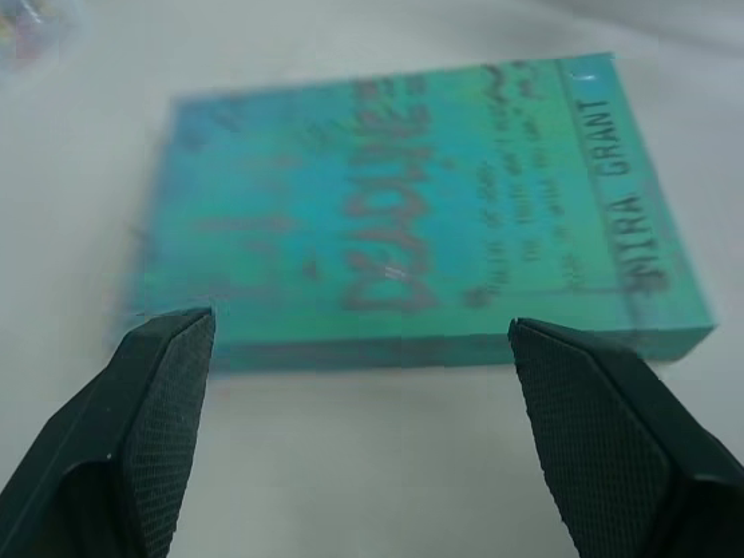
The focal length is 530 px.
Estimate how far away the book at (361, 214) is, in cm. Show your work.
Physical size ≈ 23.7 cm
Endpoints: (147, 220), (666, 206)
Apparent size = √((666 - 147)² + (220 - 206)²) = 519 px
Distance = focal length · physical size / apparent size = 530 · 23.7 / 519 = 24.2 cm
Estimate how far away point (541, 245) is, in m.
0.219
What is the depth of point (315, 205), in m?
0.252
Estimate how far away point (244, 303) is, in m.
0.231
